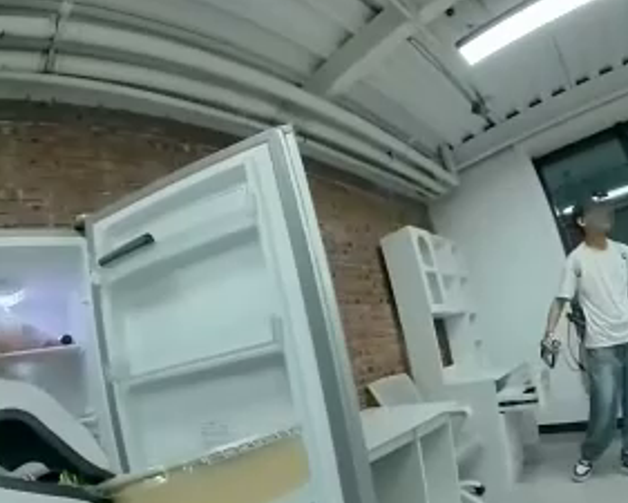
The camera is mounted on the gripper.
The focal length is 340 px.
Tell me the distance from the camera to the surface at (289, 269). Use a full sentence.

The distance between the lens and the surface at (289, 269) is 0.55 m.

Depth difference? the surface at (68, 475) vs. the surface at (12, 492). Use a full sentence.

Depth-wise, the surface at (68, 475) exceeds the surface at (12, 492) by 0.03 m.

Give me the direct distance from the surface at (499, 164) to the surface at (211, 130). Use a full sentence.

In the real scene, the surface at (499, 164) and the surface at (211, 130) are separated by 2.63 m, point to point.

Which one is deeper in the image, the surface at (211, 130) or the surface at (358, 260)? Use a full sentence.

In this photo, of the surface at (358, 260) and the surface at (211, 130), the more distant one is the surface at (358, 260).

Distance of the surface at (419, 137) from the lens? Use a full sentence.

Measured from the camera, the surface at (419, 137) is 3.17 m away.

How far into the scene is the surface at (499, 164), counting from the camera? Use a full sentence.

Measured from the camera, the surface at (499, 164) is 3.24 m away.

